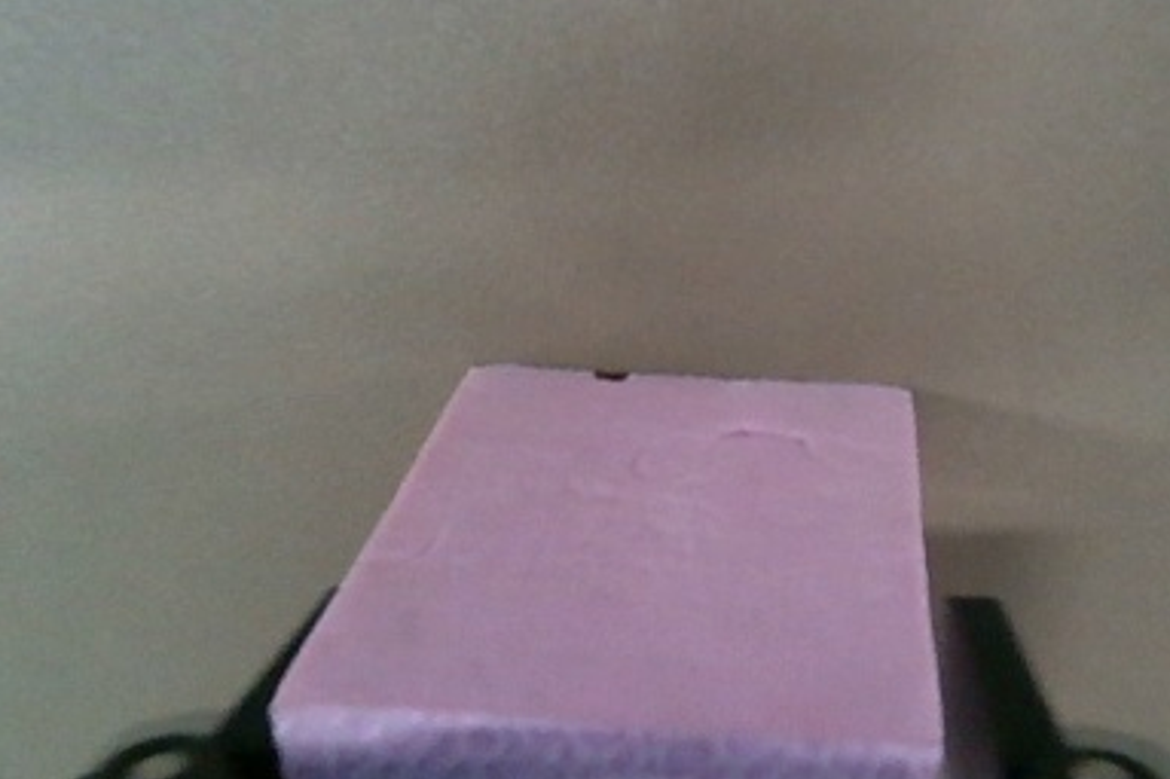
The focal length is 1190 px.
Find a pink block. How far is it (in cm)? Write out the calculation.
Location: (612, 698)
Endpoints: (297, 658), (933, 658)
Size in the image = 933 − 297 = 636 px
Real size ≈ 5.8 cm
Distance from the camera = focal length × real size ÷ size in the image = 1190 × 5.8 ÷ 636 = 10.9 cm
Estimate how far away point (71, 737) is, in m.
0.188
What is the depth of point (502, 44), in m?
0.143
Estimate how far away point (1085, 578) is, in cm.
16.4
